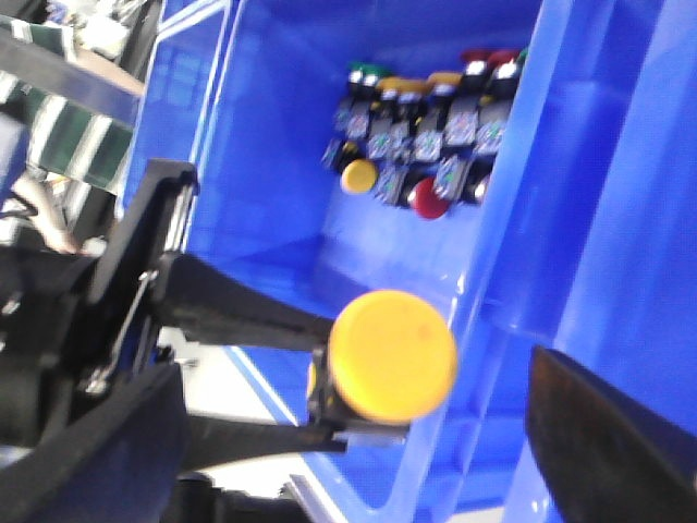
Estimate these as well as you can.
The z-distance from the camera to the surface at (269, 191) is fifty-seven centimetres.
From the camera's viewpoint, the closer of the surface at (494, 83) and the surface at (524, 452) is the surface at (524, 452).
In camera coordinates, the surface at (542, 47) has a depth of twenty-two centimetres.
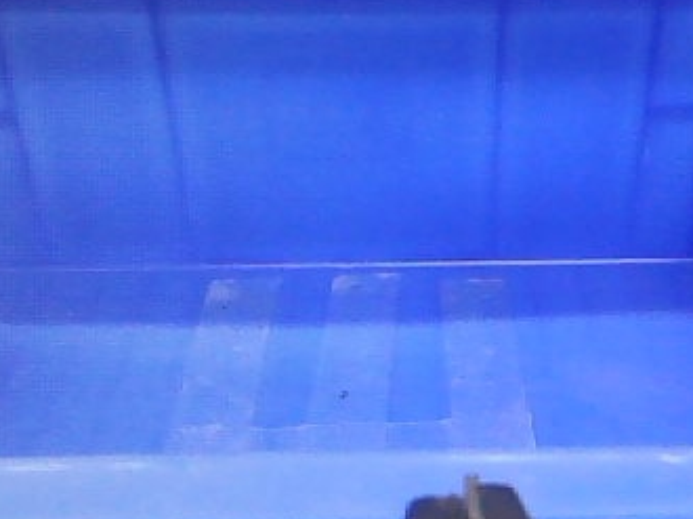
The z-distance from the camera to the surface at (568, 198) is forty-five centimetres.
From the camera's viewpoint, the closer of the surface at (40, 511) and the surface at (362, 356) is the surface at (40, 511).
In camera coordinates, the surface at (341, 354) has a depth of forty-two centimetres.
